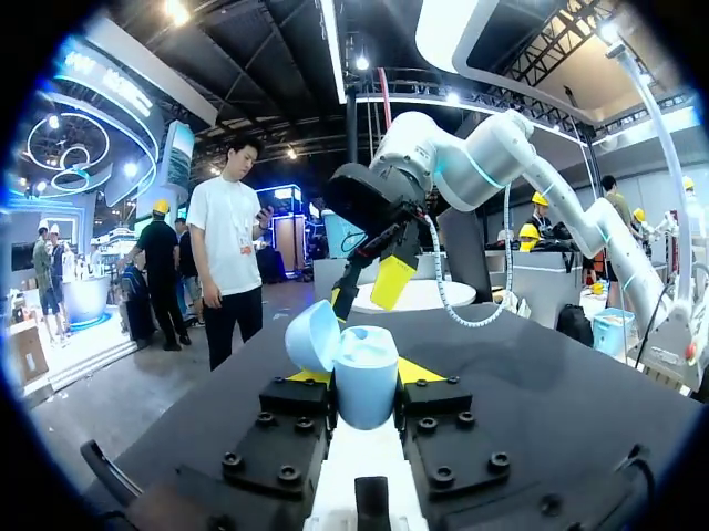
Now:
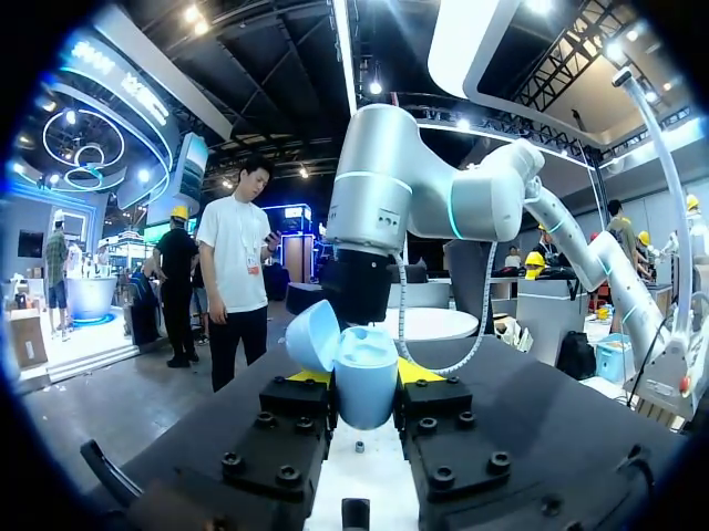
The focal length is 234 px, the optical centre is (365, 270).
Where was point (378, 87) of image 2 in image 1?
[364, 63]
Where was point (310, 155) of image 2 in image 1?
[298, 136]
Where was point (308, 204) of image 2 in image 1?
[297, 184]
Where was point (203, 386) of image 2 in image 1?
[202, 374]
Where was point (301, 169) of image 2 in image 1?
[289, 151]
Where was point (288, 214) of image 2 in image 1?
[278, 195]
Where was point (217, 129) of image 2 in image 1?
[202, 116]
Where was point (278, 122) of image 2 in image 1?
[264, 105]
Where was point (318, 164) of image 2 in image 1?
[306, 144]
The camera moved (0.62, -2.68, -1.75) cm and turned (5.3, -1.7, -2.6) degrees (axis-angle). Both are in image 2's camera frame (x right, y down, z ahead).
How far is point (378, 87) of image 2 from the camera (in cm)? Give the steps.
Same point in image 1: (364, 63)
Lens distortion: too large to triangulate
Estimated depth ≈ 205.6 cm
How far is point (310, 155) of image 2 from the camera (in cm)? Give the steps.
Same point in image 1: (298, 136)
Lens distortion: too large to triangulate
Estimated depth ≈ 508.6 cm
